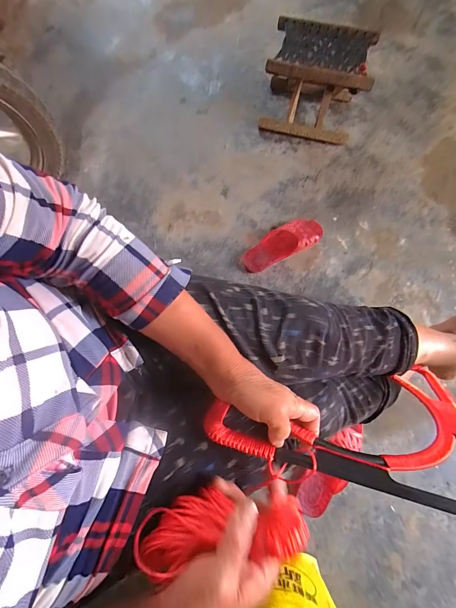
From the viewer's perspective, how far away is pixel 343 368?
43.2cm

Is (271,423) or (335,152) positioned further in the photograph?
(335,152)

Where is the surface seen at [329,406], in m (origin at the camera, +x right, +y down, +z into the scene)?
(0.140, 0.142, 0.406)

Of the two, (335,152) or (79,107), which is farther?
(79,107)

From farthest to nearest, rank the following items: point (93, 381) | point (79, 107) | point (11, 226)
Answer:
point (79, 107) > point (93, 381) > point (11, 226)

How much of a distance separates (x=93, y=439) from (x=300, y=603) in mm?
437

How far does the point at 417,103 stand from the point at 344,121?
0.851 ft

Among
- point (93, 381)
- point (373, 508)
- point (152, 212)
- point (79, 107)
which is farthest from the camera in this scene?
point (79, 107)

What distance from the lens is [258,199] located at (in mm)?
852

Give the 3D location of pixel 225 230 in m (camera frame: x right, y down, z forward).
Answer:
(-0.007, -0.208, 0.826)

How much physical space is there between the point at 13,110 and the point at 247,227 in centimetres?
59.8

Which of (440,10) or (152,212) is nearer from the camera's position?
(152,212)

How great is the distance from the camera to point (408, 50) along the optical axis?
3.342 feet

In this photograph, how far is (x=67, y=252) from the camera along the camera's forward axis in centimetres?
27.1

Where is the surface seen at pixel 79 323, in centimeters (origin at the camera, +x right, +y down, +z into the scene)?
(-15.8, 2.1, 31.0)

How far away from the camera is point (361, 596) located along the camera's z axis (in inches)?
22.50

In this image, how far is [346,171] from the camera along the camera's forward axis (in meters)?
0.875

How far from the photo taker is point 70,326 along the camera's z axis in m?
0.299

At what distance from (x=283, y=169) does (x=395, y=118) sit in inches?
16.58

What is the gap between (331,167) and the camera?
88.1cm

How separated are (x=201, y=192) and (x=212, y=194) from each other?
0.114ft

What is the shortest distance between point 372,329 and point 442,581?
1.860 ft

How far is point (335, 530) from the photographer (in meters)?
0.609
